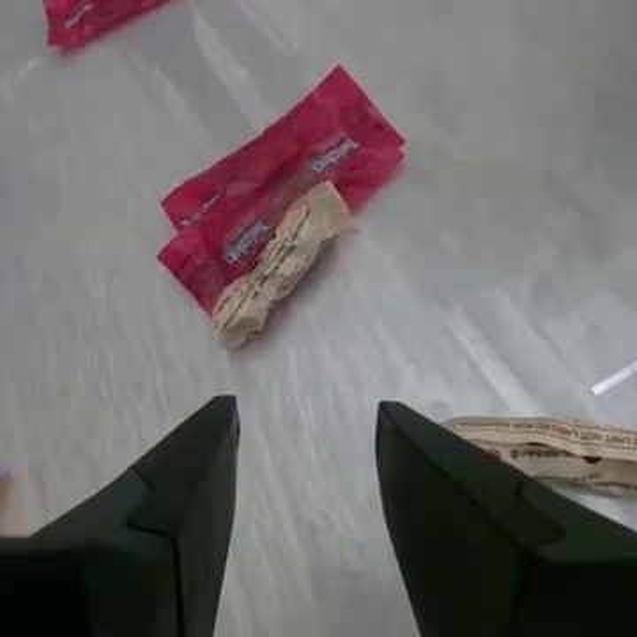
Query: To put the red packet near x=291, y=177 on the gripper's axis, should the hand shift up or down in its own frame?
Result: Up
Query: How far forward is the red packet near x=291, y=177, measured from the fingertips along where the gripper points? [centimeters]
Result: Roughly 17.1 cm
